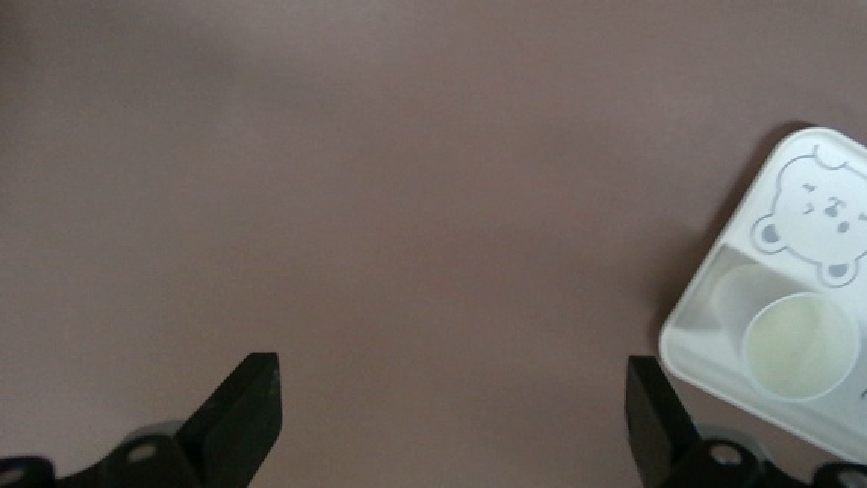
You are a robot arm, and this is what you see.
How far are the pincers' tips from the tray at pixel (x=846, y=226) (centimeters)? Measured from the fingertips, the tray at pixel (x=846, y=226) is 40.0 cm away.
